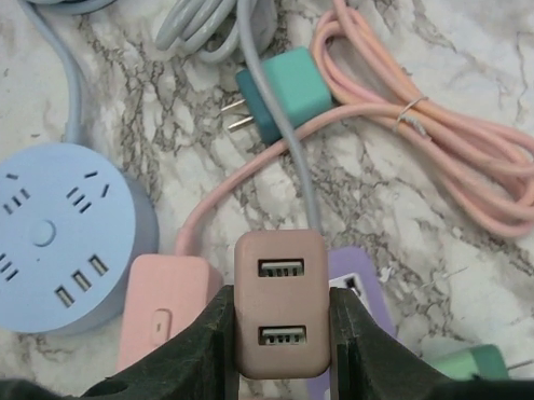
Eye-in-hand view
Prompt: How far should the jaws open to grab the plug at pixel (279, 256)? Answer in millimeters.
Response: 25 millimeters.

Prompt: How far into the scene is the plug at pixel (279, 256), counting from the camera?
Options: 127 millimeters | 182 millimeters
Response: 127 millimeters

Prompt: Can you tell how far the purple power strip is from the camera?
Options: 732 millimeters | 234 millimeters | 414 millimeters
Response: 234 millimeters

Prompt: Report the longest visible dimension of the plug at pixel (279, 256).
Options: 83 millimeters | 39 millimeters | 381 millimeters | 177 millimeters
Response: 39 millimeters

